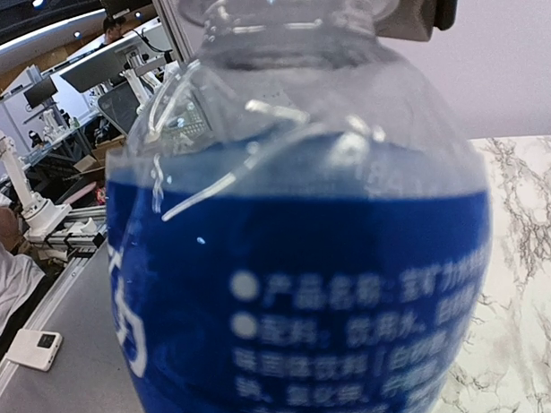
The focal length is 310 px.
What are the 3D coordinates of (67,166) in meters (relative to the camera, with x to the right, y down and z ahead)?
(-2.188, -0.422, 2.736)

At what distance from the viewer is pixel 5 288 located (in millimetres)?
636

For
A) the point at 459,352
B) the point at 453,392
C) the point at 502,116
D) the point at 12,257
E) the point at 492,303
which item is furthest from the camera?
the point at 12,257

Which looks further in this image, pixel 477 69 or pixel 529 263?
pixel 477 69

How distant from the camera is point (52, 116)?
233.8 centimetres

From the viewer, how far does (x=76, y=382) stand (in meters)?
0.350

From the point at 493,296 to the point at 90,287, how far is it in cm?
66.7

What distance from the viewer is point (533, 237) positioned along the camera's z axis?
12.83 inches

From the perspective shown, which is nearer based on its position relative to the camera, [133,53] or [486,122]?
[486,122]

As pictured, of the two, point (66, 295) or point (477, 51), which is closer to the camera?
point (477, 51)

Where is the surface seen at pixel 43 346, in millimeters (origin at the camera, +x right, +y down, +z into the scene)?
(-419, 255, 410)

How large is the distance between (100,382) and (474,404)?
46.6 centimetres

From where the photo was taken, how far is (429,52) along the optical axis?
512 millimetres

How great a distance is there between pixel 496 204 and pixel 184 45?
0.707 meters

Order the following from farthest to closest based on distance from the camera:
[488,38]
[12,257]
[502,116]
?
[12,257] → [502,116] → [488,38]

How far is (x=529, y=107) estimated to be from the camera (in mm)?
499

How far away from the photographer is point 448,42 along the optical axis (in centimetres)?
48.7

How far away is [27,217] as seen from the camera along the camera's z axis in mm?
715

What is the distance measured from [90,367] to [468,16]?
904 millimetres

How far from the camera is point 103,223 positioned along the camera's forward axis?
71.4cm

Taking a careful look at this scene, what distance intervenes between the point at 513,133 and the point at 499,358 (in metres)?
0.541

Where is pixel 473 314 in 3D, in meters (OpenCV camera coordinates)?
(0.224, 0.121, 0.286)

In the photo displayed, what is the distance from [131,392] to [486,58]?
0.840 meters
